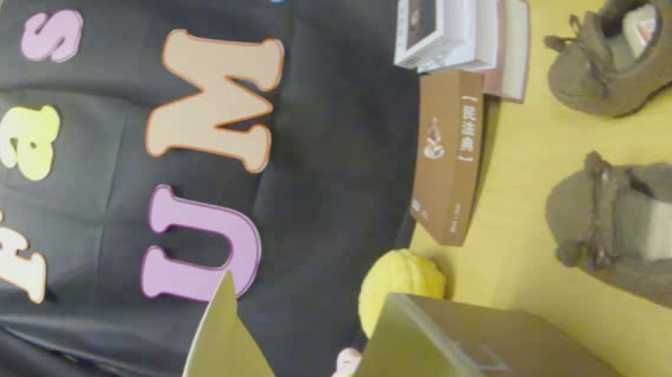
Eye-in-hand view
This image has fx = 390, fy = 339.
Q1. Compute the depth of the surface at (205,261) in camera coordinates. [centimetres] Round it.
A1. 93cm.

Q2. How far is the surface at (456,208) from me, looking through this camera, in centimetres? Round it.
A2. 56cm.

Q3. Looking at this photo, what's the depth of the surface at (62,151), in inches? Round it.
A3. 35in.

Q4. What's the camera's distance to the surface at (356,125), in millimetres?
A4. 949mm.

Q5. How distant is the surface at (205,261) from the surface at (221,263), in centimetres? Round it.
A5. 4cm.

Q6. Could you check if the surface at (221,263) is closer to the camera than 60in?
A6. Yep.

